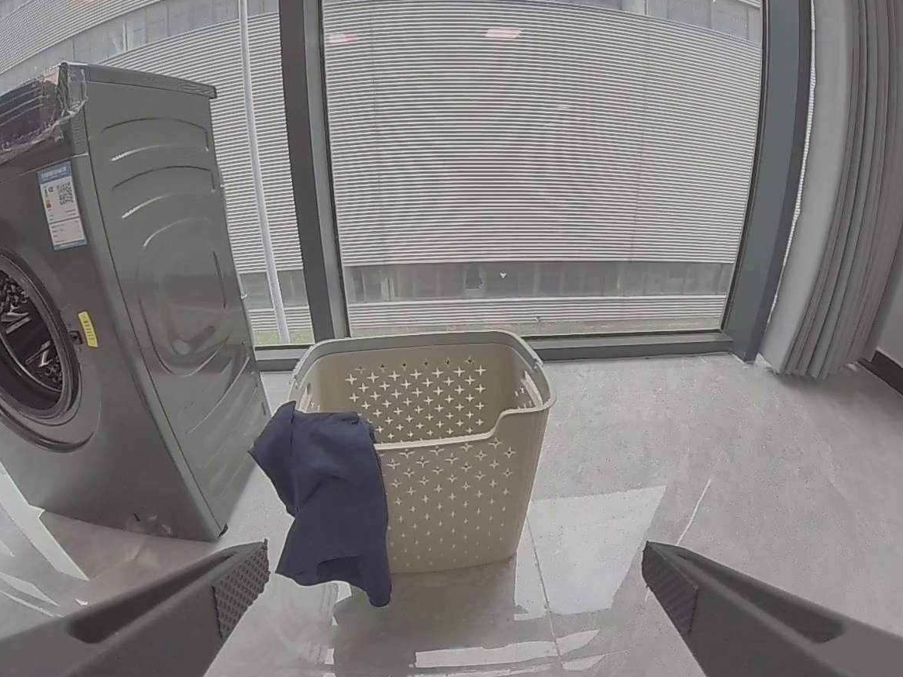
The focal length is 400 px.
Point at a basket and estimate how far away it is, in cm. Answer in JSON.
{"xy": [444, 448], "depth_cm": 51.1}
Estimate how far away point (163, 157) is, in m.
0.541
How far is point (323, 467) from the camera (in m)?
0.453
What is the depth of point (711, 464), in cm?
85.0
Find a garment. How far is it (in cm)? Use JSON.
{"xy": [331, 504], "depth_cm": 45.9}
